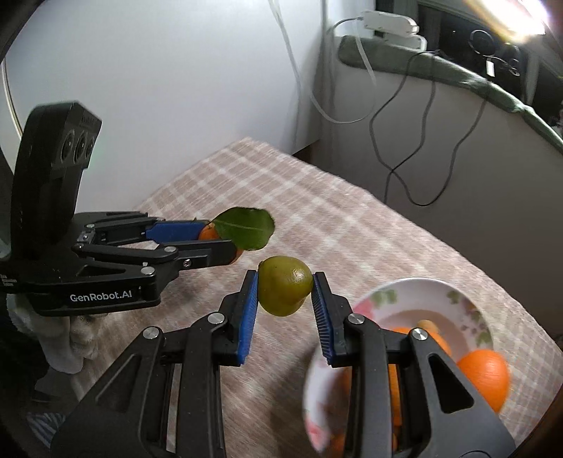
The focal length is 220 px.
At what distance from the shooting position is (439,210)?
1.470 feet

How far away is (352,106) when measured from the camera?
0.463 metres

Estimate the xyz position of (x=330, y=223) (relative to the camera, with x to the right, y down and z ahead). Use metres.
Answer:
(0.054, 0.001, 0.242)

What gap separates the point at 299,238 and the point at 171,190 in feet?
0.685

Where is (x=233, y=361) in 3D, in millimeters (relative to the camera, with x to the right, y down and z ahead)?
(-18, 49, 64)

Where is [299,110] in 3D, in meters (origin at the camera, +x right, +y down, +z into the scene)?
(0.041, -0.276, 0.487)

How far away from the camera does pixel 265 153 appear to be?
33.8cm

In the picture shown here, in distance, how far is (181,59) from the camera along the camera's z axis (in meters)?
0.231

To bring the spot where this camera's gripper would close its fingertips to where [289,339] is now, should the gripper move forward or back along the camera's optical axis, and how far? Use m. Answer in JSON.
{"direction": "forward", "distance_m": 0.035}

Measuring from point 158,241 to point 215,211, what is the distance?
0.116 metres

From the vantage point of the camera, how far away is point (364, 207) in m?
0.254

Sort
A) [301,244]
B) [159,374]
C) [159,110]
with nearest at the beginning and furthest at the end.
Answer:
[159,374], [301,244], [159,110]

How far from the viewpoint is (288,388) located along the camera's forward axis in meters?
0.135

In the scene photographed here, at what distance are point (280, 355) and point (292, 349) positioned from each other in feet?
0.038

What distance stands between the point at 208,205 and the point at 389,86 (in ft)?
1.401

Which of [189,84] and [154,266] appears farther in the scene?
[189,84]

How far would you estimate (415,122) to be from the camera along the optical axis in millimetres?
360

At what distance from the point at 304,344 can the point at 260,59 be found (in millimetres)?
448

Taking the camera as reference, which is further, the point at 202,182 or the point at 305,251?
the point at 202,182

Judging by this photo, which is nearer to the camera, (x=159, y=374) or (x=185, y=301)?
(x=159, y=374)

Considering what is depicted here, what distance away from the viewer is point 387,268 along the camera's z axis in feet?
0.659

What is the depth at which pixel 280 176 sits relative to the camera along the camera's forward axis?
29.9 centimetres

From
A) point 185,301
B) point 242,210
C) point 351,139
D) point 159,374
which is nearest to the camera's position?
point 159,374

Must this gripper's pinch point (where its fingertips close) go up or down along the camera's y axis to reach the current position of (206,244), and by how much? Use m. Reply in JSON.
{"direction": "up", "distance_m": 0.023}

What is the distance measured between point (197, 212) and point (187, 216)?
0.048ft

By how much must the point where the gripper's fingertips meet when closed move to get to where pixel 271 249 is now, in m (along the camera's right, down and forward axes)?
(-0.013, -0.008, 0.095)

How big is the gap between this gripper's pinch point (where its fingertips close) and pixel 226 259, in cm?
4.3
